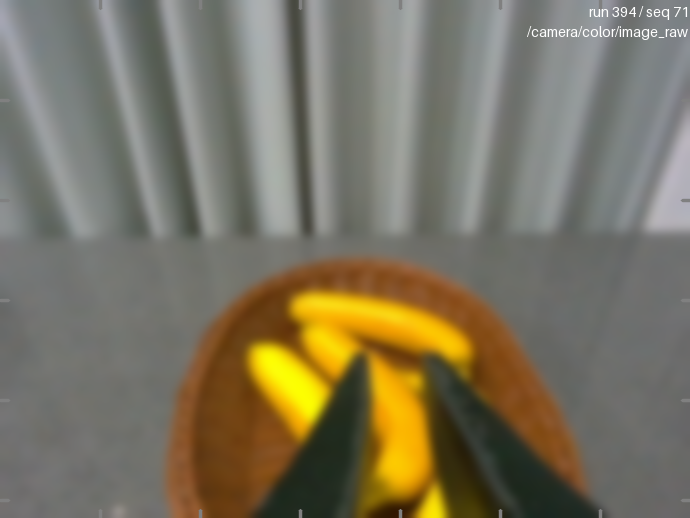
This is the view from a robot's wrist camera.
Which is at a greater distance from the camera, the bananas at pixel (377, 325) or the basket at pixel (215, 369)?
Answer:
bananas
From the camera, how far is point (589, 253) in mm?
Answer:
616
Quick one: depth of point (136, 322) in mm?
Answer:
473
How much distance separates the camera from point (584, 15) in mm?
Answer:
535
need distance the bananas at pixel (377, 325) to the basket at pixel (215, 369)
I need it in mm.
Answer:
148
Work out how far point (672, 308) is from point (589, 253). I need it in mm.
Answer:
139
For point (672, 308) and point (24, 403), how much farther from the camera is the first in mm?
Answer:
122
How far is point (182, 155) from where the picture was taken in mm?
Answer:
634
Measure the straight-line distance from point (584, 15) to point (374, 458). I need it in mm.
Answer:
572
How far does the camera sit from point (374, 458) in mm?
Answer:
286
